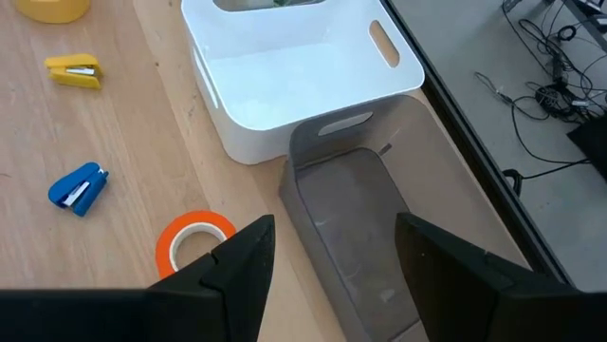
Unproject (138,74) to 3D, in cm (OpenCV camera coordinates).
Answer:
(-16.0, -9.5, 29.5)

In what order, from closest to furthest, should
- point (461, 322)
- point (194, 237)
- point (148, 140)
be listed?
point (461, 322)
point (194, 237)
point (148, 140)

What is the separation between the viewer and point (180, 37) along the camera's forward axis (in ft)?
1.066

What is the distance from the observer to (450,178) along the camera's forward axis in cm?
27.5

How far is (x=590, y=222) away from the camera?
167.0 centimetres

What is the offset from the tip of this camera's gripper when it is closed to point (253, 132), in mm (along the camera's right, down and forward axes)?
(-47, -47, 111)

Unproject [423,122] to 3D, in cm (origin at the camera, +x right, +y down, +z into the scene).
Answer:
(10.8, -4.6, 27.9)

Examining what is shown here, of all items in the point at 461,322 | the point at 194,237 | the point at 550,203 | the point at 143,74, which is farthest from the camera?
the point at 550,203

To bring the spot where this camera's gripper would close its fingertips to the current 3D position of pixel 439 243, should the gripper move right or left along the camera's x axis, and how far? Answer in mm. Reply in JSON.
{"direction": "right", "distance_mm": 24}

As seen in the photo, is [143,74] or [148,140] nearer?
[148,140]

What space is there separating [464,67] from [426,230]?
2134 millimetres

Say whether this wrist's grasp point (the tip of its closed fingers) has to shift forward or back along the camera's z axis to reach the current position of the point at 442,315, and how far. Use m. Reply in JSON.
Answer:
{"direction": "back", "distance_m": 0.034}

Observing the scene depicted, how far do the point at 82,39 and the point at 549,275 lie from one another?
537 mm

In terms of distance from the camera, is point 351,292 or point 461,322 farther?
point 351,292

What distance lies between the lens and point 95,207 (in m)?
0.241

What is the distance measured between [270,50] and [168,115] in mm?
137

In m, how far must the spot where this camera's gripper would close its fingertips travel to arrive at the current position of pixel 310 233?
0.139

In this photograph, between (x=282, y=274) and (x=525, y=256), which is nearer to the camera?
(x=282, y=274)

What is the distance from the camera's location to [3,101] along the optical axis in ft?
0.822

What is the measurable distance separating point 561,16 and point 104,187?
11.059 feet

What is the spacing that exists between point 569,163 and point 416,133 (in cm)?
213.0

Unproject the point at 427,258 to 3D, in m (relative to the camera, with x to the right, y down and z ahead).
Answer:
(0.033, 0.023, 0.082)

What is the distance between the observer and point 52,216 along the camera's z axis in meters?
0.230

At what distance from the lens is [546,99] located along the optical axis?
1968 millimetres

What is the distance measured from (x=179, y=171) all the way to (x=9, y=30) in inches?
7.85

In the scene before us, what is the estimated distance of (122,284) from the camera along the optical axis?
0.742 ft

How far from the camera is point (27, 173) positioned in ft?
0.773
